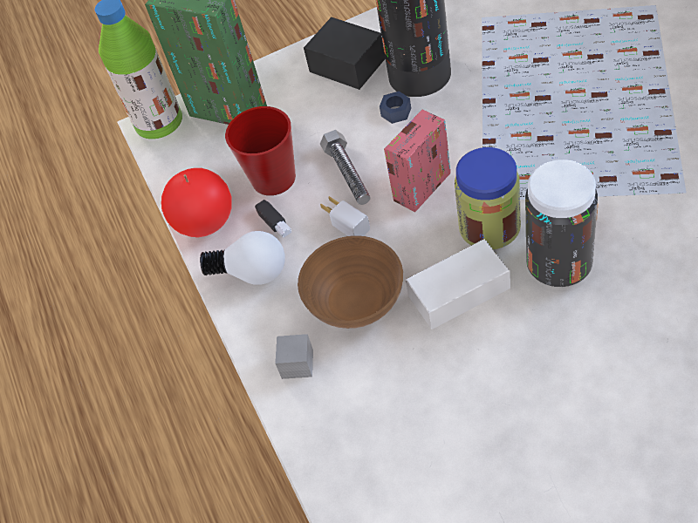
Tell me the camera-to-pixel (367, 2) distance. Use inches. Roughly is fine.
96 inches
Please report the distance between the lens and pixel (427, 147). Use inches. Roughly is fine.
40 inches
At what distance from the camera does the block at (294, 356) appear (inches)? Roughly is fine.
37 inches
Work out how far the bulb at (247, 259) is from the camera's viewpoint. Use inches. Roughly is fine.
39 inches
